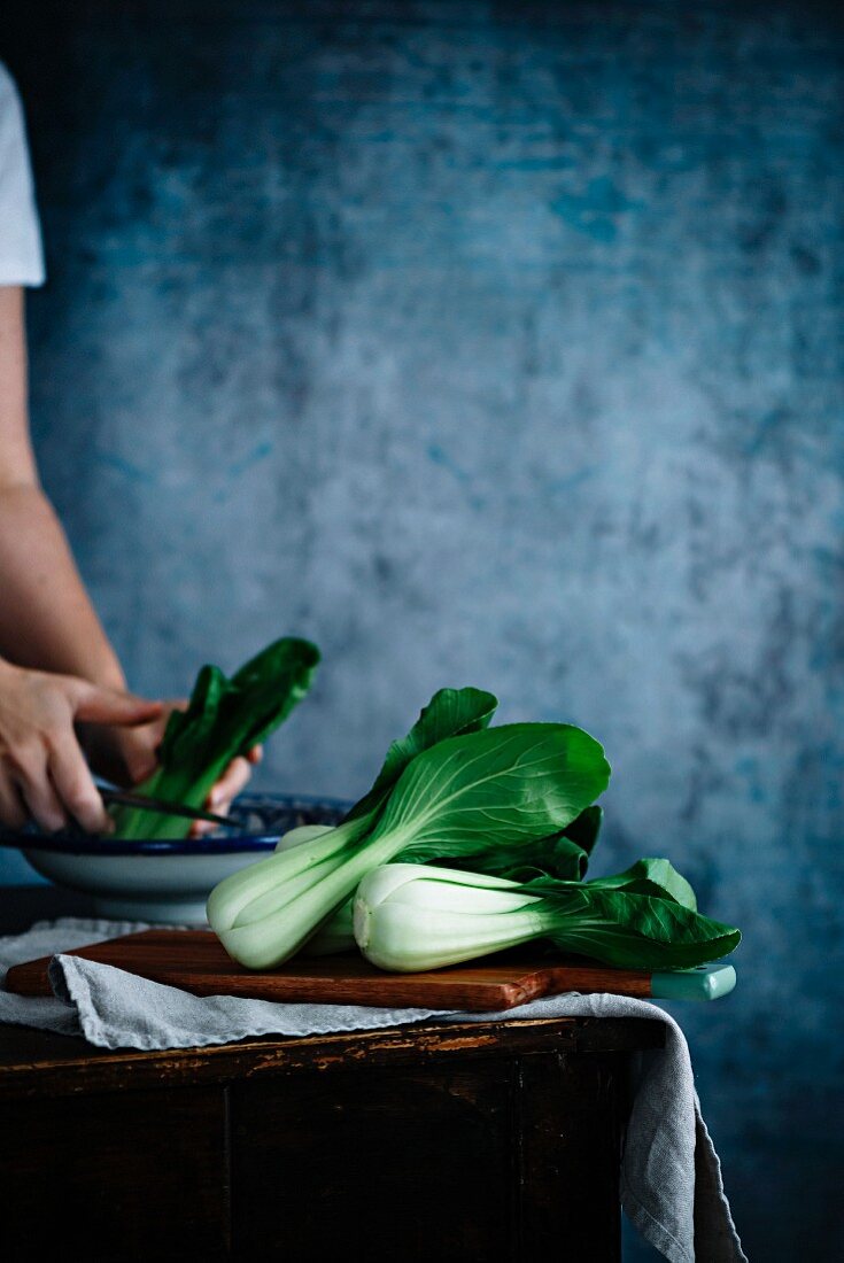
A straight line from pixel <440, 929> to the leafy green vegetable seen at <416, 826> would be 8 cm long.
The leafy green vegetable seen at <416, 826> is at a depth of 99 cm.
The actual distance between pixel <609, 1033> and pixel <614, 903> is close to 7 cm.
Pixel <614, 903> lies at roughly 95 cm from the camera.
Looking through the camera, pixel <440, 929> is about 93 cm away.
The distance between the camera and pixel <556, 950> comes out to 99 cm.
